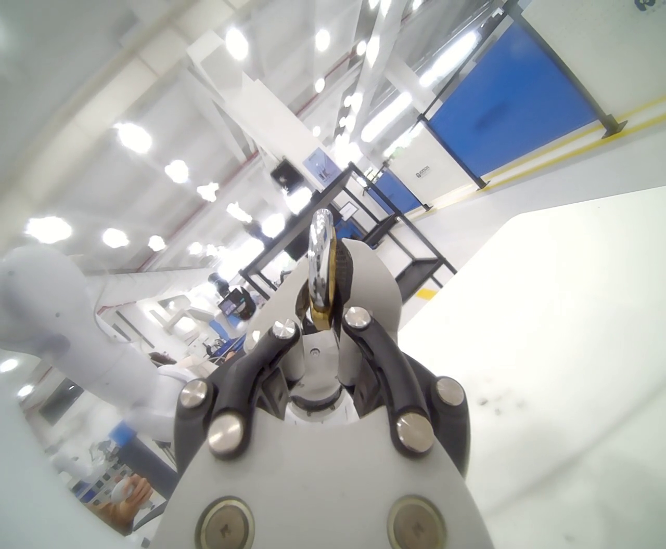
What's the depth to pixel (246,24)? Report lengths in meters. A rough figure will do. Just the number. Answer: 2.95
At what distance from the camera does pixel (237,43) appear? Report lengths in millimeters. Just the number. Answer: 3069
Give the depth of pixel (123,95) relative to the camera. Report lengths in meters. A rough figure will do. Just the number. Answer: 2.56
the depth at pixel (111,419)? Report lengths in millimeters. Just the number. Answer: 3707
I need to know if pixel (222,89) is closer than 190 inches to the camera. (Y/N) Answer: Y
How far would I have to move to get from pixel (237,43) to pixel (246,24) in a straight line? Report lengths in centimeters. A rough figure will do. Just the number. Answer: 25
